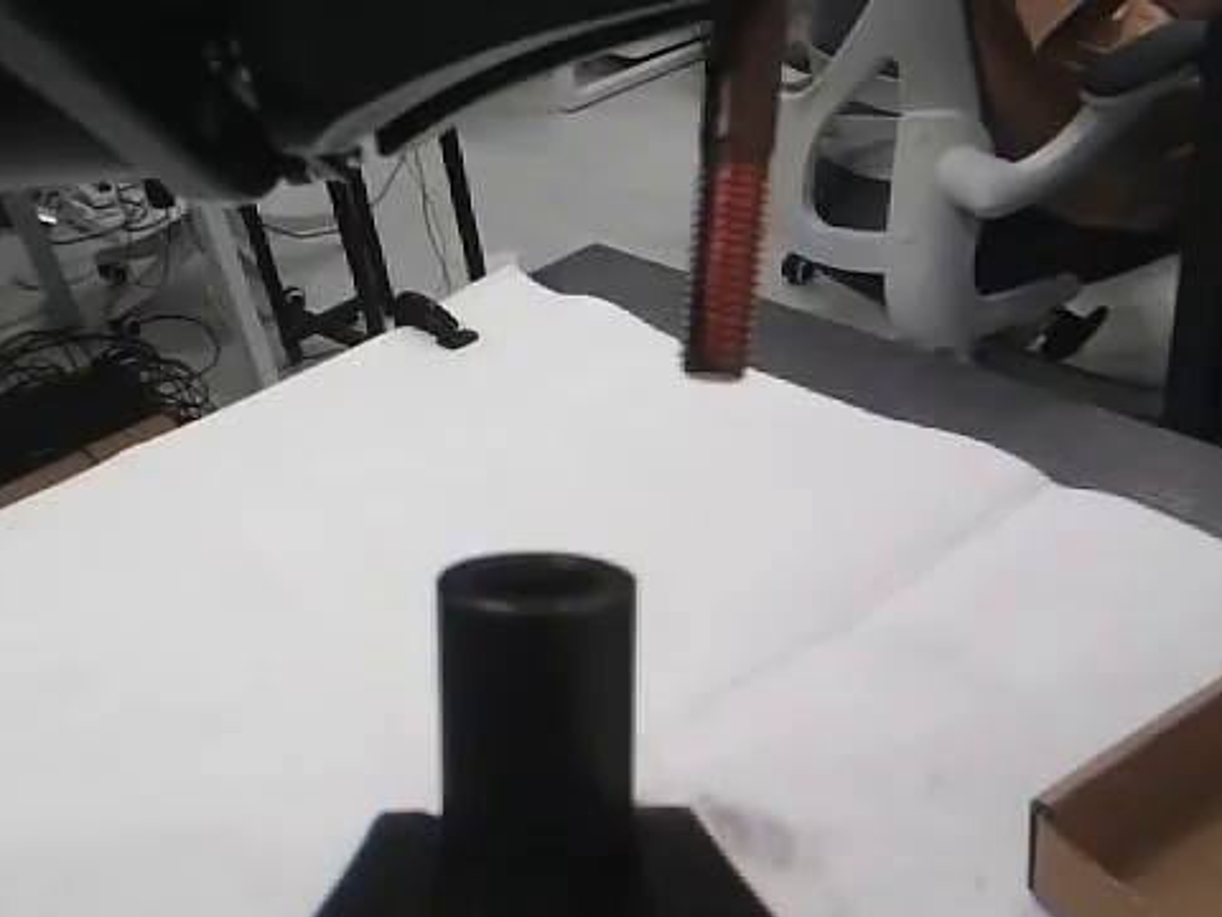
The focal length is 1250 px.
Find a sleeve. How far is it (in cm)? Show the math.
Location: (533, 727)
Edges: (441, 760), (632, 760)
Apparent span = 632 - 441 = 191 px
Actual span ≈ 1.7 cm
Depth = focal length × actual span / apparent span = 1250 × 1.7 / 191 = 11.1 cm
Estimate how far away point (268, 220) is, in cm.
299.4
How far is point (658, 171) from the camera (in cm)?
306.3
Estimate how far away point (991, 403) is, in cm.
62.6
